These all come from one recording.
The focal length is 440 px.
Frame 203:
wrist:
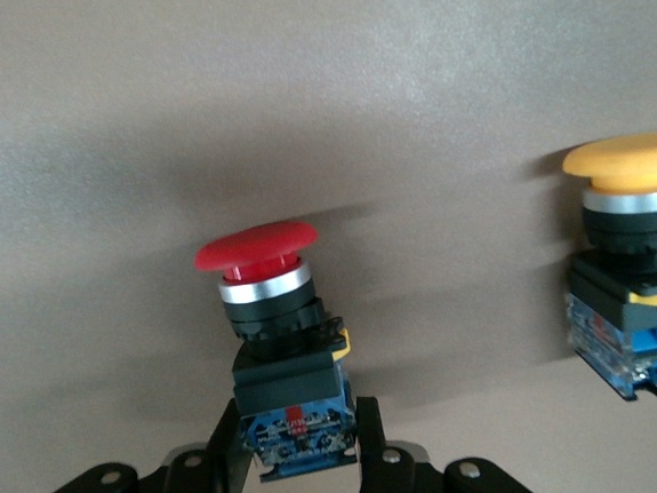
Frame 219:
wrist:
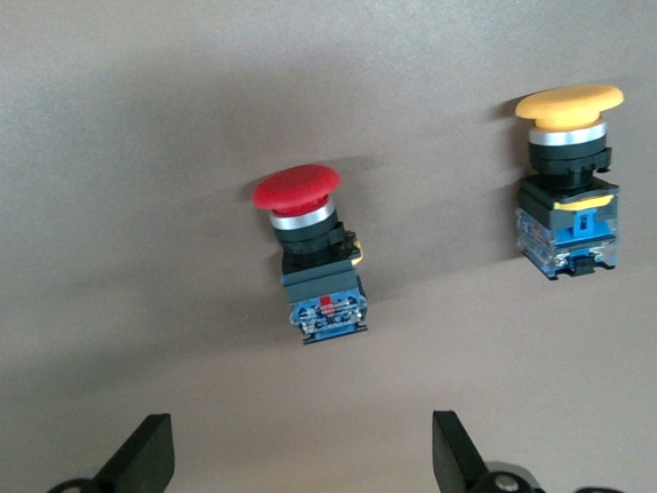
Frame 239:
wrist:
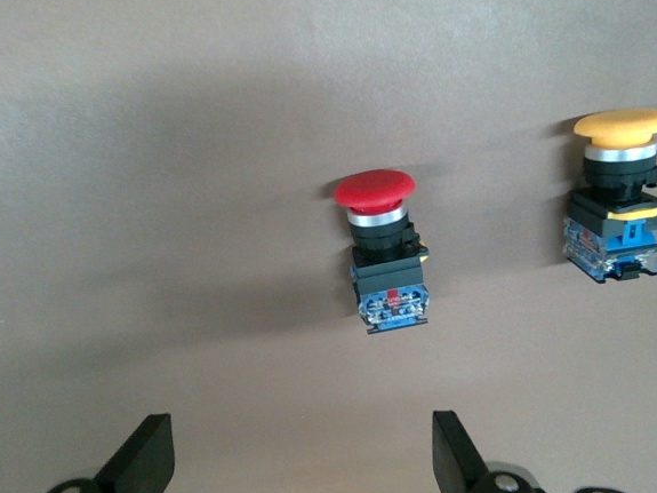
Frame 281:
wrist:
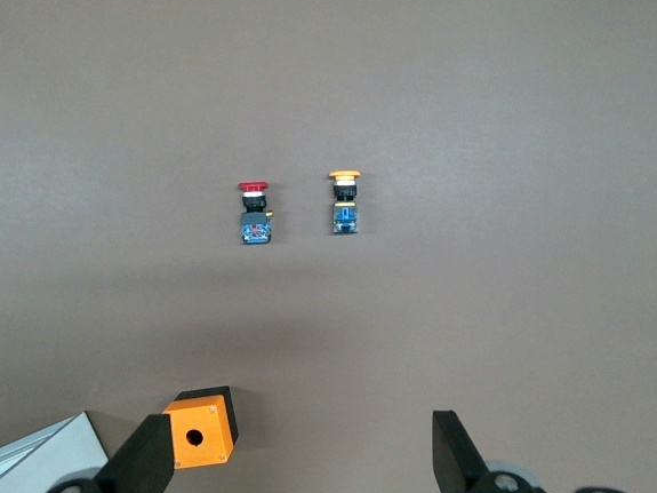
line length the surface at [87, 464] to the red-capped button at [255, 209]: 40.7 centimeters
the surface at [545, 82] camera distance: 55.4 centimeters
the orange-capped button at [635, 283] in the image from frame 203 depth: 12.6 centimeters
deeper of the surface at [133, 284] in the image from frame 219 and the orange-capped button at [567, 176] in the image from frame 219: the surface at [133, 284] in the image from frame 219
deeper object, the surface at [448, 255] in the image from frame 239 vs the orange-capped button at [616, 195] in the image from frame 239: the surface at [448, 255] in the image from frame 239
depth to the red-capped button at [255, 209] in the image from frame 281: 56.1 centimeters
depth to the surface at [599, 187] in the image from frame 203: 13.2 centimeters
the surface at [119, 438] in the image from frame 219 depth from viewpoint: 27.0 centimeters
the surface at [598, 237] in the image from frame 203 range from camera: 13.5 centimeters
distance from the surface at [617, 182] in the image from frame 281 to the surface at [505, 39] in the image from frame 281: 23.0 centimeters
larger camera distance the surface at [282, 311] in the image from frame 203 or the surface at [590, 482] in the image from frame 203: the surface at [590, 482] in the image from frame 203
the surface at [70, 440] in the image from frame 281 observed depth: 56.3 centimeters
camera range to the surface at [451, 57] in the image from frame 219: 19.0 centimeters
